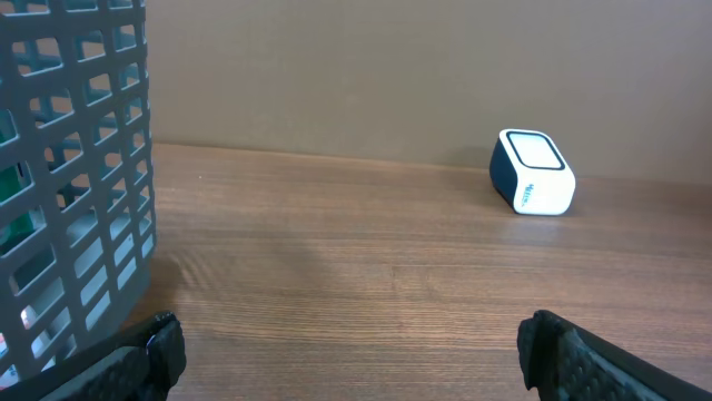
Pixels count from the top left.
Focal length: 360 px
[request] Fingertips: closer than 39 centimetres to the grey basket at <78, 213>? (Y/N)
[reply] Y
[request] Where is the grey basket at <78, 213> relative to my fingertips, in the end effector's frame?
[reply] left 16.0 centimetres; down 2.4 centimetres; forward 11.0 centimetres
